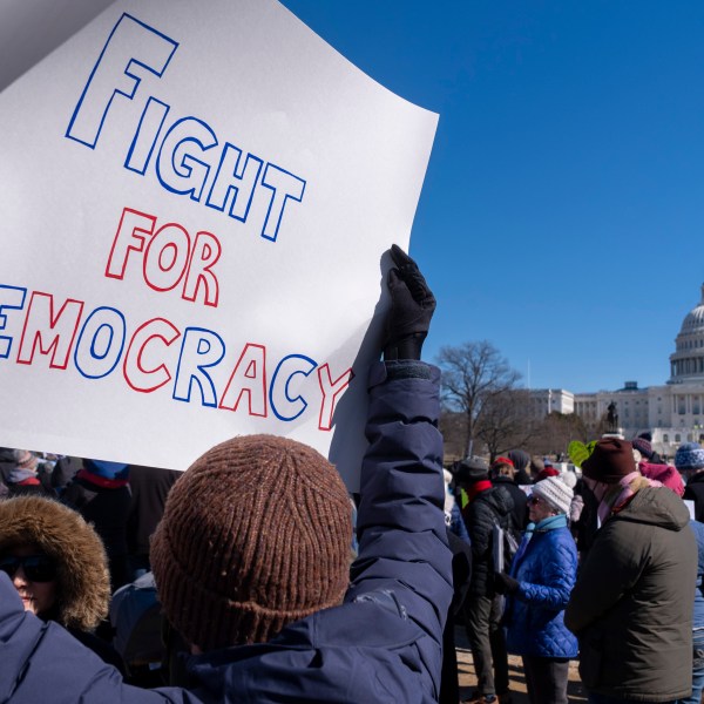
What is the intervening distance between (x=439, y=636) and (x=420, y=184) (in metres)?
1.40

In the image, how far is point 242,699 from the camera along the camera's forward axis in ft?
3.38

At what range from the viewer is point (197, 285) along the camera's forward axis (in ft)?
6.17

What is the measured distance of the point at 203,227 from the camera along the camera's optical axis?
1897 millimetres

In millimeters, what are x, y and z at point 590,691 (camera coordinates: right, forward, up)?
(1070, 3297, -1523)

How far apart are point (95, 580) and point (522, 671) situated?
18.7 feet

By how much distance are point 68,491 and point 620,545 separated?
436 centimetres

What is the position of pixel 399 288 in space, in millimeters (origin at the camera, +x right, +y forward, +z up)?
(135, 2092, 182)

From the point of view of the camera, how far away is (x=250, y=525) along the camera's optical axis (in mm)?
1103

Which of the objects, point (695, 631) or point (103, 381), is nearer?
point (103, 381)

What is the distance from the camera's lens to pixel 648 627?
314 cm

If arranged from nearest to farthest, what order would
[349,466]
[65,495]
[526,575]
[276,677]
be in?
[276,677] < [349,466] < [526,575] < [65,495]

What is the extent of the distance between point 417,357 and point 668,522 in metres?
1.85

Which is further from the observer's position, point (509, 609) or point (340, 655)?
point (509, 609)

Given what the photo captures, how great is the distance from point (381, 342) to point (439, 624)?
0.93 meters

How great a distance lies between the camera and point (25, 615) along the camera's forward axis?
3.41 feet

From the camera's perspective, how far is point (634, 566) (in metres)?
3.11

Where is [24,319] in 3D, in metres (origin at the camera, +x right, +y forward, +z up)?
(-0.72, 1.62, 0.07)

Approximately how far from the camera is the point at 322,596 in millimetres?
1167

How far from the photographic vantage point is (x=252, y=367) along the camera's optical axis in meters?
1.98

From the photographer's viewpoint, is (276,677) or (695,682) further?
(695,682)

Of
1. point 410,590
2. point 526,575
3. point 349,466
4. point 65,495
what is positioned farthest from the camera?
point 65,495

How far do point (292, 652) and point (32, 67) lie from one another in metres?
1.28
